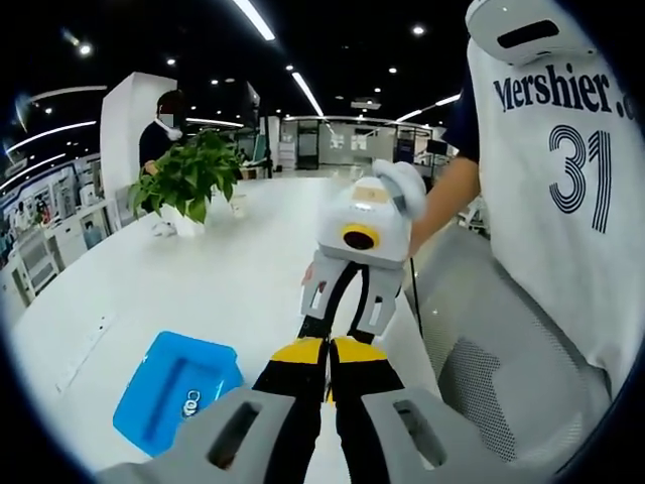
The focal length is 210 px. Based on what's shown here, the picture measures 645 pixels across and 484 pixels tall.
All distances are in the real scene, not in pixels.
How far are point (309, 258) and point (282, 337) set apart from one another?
9.47 inches

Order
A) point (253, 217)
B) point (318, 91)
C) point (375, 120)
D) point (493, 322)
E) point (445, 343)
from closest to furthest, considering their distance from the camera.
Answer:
point (493, 322) < point (445, 343) < point (253, 217) < point (318, 91) < point (375, 120)

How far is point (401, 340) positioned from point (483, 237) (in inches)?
8.06

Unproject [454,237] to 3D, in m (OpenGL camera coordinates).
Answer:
(0.223, 0.010, -0.322)

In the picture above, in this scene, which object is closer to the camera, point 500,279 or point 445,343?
point 500,279

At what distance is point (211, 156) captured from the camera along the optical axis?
534 mm

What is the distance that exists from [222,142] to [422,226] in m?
0.635

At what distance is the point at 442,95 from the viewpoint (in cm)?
336.2

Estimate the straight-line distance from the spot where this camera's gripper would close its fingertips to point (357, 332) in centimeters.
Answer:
5.6

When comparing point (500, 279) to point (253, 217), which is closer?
point (500, 279)

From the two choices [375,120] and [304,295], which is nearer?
[304,295]

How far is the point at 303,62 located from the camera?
2.750m

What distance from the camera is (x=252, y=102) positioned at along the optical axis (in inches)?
57.38

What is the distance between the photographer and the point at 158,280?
1.262 feet

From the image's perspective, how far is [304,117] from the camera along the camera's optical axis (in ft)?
16.949

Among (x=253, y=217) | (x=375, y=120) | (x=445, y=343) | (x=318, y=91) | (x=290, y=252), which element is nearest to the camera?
(x=445, y=343)

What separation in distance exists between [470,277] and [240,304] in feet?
1.287

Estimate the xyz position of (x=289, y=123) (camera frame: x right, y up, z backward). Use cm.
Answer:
(-101.6, 334.8, -523.3)

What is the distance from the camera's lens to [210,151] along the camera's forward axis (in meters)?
0.540

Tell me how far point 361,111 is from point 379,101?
2.482ft

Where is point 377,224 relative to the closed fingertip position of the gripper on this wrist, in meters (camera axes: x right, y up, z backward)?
(0.032, 0.071, -0.026)

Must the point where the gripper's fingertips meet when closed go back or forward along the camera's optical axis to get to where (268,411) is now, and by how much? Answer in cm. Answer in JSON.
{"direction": "back", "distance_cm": 7.0}

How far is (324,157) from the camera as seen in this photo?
5.611 metres

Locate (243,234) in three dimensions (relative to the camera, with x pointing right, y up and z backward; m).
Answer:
(-0.262, 0.027, -0.638)

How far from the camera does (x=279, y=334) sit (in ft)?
0.968

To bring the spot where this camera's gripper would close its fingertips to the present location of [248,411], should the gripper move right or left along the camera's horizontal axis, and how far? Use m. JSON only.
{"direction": "left", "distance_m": 0.028}

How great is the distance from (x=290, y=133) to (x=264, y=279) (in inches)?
232.22
